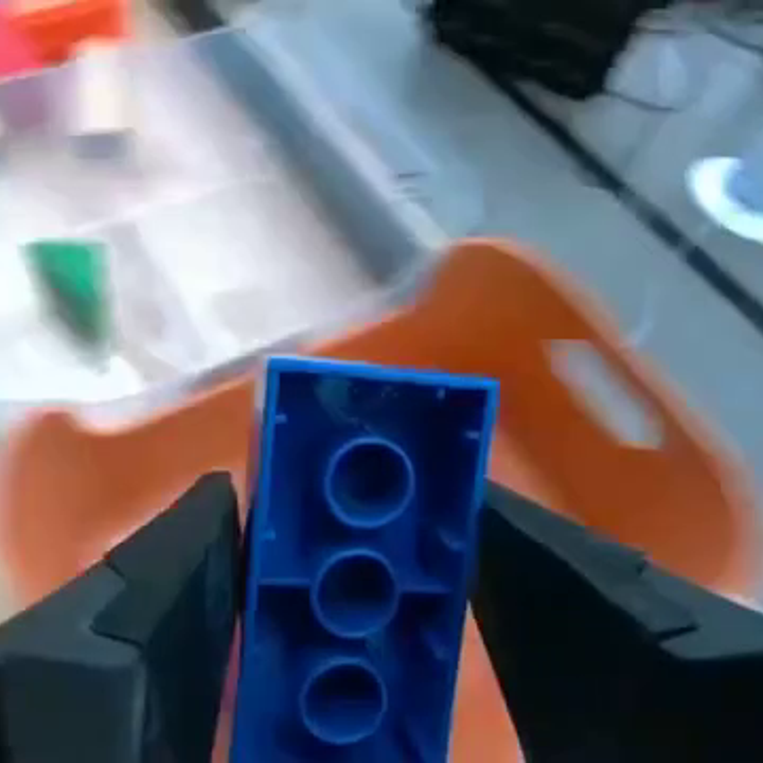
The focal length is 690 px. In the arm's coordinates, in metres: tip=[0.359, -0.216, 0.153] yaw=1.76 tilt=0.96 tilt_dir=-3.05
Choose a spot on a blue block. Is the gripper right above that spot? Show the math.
Blue block: at (376, 433)
Where the gripper would land: (353, 501)
Gap right in the picture ≈ -0.002 m
Gap up in the picture ≈ 0.001 m
Picture right, in the arm's axes = (cos(yaw), sin(yaw)) = (cos(1.76), sin(1.76)) = (-0.188, 0.982)
Picture up, in the arm's axes = (-sin(yaw), cos(yaw)) = (-0.982, -0.188)
Move = gap right × picture right + gap up × picture up = -0.002 × (-0.188, 0.982) + 0.001 × (-0.982, -0.188) = (-0.001, -0.002) m
Target = tip + move = (0.359, -0.216) + (-0.001, -0.002) = (0.358, -0.218) m
Length of the move = √((-0.001)² + (-0.002)²) = 0.002 m
Lined up (within 0.02 m)? 0.002 < 0.02, so yes
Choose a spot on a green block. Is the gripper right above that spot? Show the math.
Green block: at (64, 261)
Where the gripper would land: (353, 501)
Gap right in the picture ≈ -0.086 m
Gap up in the picture ≈ 0.151 m
Picture right, in the arm's axes = (cos(yaw), sin(yaw)) = (cos(1.76), sin(1.76)) = (-0.188, 0.982)
Picture up, in the arm's axes = (-sin(yaw), cos(yaw)) = (-0.982, -0.188)
Move = gap right × picture right + gap up × picture up = -0.086 × (-0.188, 0.982) + 0.151 × (-0.982, -0.188) = (-0.132, -0.113) m
Target = tip + move = (0.359, -0.216) + (-0.132, -0.113) = (0.227, -0.329) m
Length of the move = √((-0.132)² + (-0.113)²) = 0.174 m
Lined up (within 0.02 m)? 0.174 ≥ 0.02, so no
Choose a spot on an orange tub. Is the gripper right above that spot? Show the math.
Orange tub: at (90, 480)
Where the gripper would land: (353, 501)
Gap right in the picture ≈ -0.061 m
Gap up in the picture ≈ 0.055 m
Picture right, in the arm's axes = (cos(yaw), sin(yaw)) = (cos(1.76), sin(1.76)) = (-0.188, 0.982)
Picture up, in the arm's axes = (-sin(yaw), cos(yaw)) = (-0.982, -0.188)
Move = gap right × picture right + gap up × picture up = -0.061 × (-0.188, 0.982) + 0.055 × (-0.982, -0.188) = (-0.043, -0.070) m
Target = tip + move = (0.359, -0.216) + (-0.043, -0.070) = (0.316, -0.286) m
Length of the move = √((-0.043)² + (-0.070)²) = 0.082 m
Lined up (within 0.02 m)? 0.082 ≥ 0.02, so no
